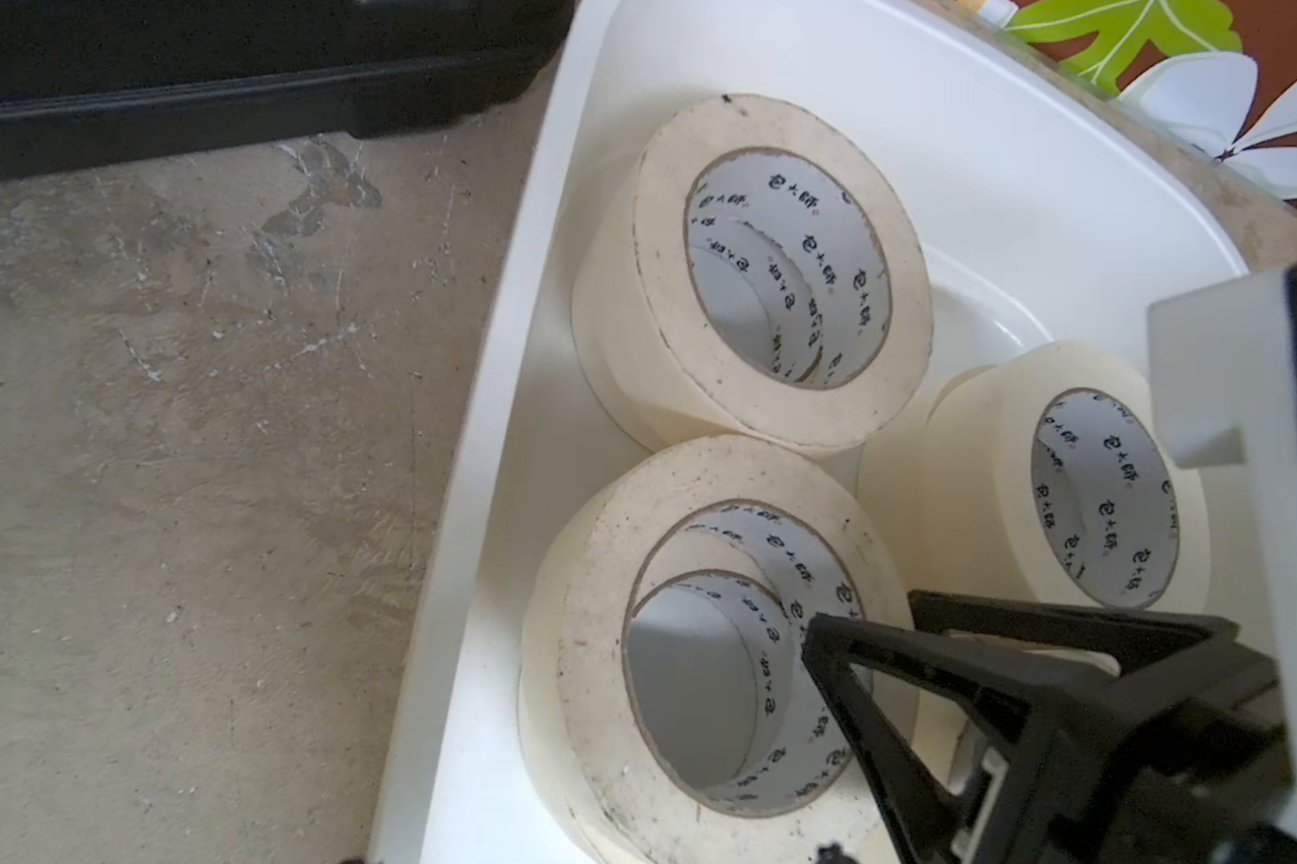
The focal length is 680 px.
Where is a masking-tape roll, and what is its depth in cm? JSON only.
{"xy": [751, 288], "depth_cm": 30.8}
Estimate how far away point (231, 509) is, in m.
0.219
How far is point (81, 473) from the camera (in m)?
0.206
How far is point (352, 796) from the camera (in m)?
0.215
